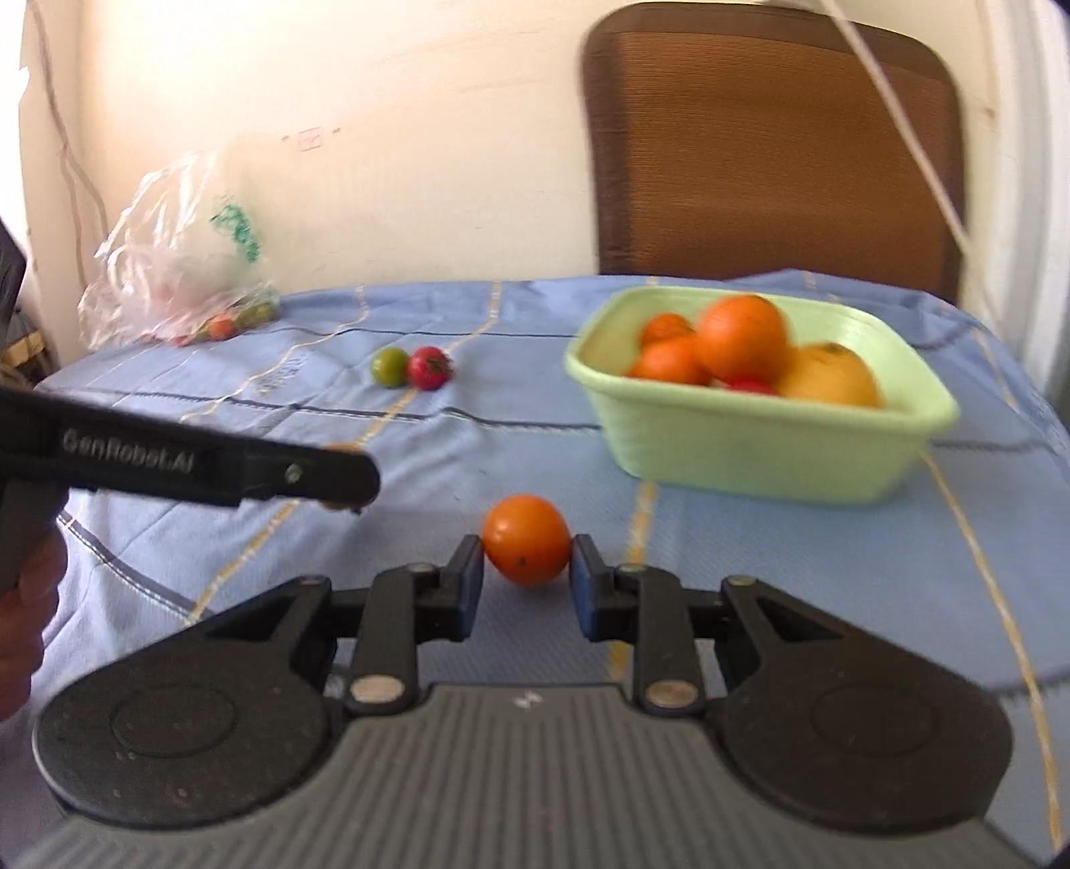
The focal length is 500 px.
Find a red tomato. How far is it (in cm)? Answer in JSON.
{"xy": [429, 366], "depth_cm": 30.4}
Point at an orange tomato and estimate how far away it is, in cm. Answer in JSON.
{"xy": [525, 532], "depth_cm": 13.0}
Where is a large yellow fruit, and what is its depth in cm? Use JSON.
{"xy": [826, 372], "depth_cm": 17.5}
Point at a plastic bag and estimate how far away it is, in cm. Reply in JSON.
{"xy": [184, 273], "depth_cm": 45.7}
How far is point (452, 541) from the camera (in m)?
0.190
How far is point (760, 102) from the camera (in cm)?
32.2
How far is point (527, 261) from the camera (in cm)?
48.3
